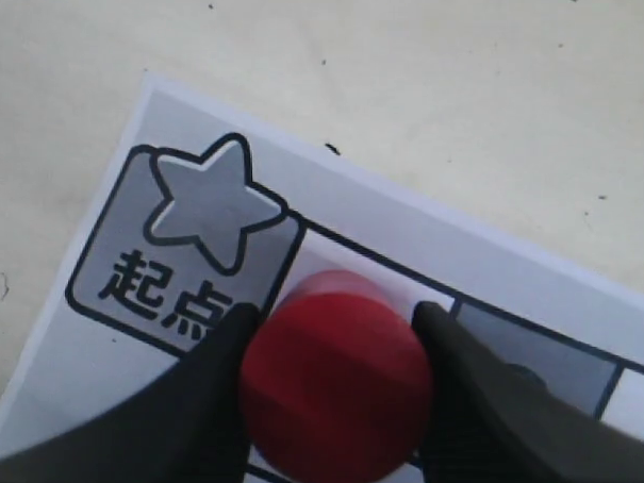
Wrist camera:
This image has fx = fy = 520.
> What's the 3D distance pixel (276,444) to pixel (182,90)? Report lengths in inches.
3.9 inches
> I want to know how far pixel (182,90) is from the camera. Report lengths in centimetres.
14.6 centimetres
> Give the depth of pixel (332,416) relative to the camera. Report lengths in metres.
0.093 metres
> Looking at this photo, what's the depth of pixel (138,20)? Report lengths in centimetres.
14.6 centimetres
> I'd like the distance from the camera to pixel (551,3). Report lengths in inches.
5.7 inches
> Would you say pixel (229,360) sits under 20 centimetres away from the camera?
yes
